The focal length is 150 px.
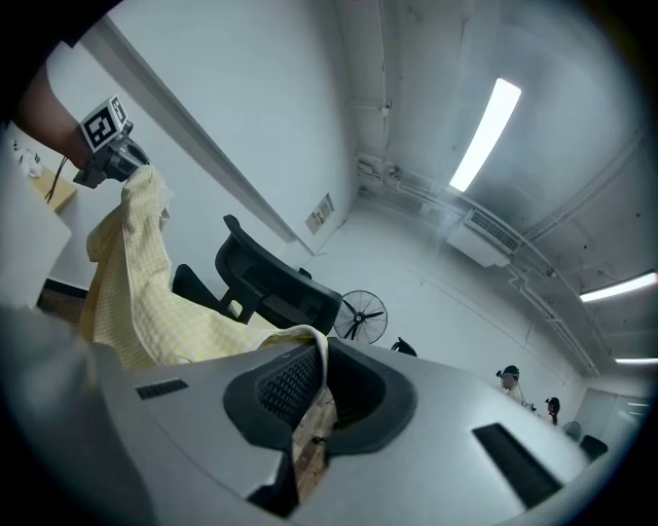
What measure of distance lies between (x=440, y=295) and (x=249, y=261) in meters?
2.856

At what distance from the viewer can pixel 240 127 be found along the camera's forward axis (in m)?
0.803

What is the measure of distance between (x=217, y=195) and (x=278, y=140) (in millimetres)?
695

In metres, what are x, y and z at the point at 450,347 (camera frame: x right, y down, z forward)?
(1.970, 1.410, 1.951)

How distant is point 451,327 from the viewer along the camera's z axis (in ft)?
6.717

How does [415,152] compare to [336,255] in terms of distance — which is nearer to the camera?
[415,152]

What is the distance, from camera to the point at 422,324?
2.178m

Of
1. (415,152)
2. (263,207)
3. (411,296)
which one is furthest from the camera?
(411,296)

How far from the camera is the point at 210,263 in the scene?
4.369 feet

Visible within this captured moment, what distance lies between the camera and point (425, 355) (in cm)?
201.6

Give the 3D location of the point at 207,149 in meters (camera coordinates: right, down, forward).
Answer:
(-0.886, -0.811, 0.814)

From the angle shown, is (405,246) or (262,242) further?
(405,246)

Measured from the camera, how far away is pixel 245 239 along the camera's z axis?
26.2 centimetres

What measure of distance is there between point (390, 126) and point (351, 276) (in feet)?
7.681

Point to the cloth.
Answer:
(139, 289)

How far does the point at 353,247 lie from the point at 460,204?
189.1cm

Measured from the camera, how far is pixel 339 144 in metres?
1.719

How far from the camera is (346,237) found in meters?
2.863
